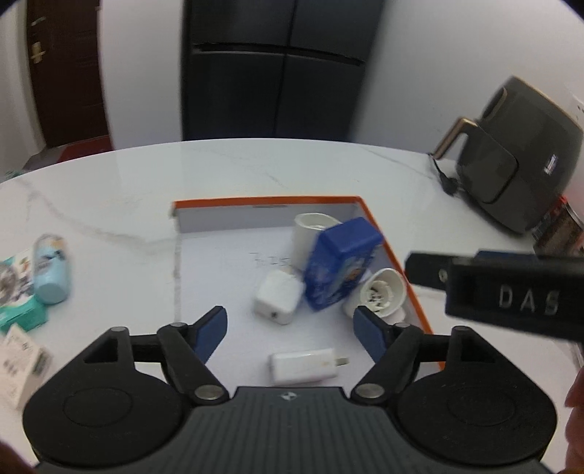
<question>Between the spot at pixel column 231, row 344 and the spot at pixel column 389, row 257, which is further from where the shot was taken? Reply in plain English.</question>
<answer>Comparing the spot at pixel column 389, row 257 with the spot at pixel column 231, row 344, the object at greater depth is the spot at pixel column 389, row 257.</answer>
<question>Please tell me the depth of the spot at pixel column 131, row 270 as seen from the camera. Reply in plain English.</question>
<answer>Looking through the camera, the spot at pixel column 131, row 270 is about 0.269 m away.</answer>
<question>Camera distance of the spot at pixel column 368, row 438? Reply in plain English.</question>
<answer>The spot at pixel column 368, row 438 is at a depth of 0.044 m.</answer>
<question>What's the distance between the spot at pixel column 131, row 270 and the spot at pixel column 375, row 192? Reply in plain English.</question>
<answer>Straight-line distance, the spot at pixel column 131, row 270 to the spot at pixel column 375, row 192: 0.382 m.</answer>
<question>What's the distance to the spot at pixel column 463, row 341 from the camera position? Reply in plain English.</question>
<answer>The spot at pixel column 463, row 341 lies at roughly 0.083 m from the camera.</answer>
<question>What distance is there between the spot at pixel column 463, row 341 and the spot at pixel column 368, row 438? Reply in plain English.</question>
<answer>A straight line from the spot at pixel column 463, row 341 to the spot at pixel column 368, row 438 would be 0.062 m long.</answer>
<question>Give the 3D distance separating the spot at pixel column 389, row 257 and the spot at pixel column 386, row 176. Reply in plain English.</question>
<answer>In the real scene, the spot at pixel column 389, row 257 and the spot at pixel column 386, row 176 are separated by 0.258 m, point to point.</answer>
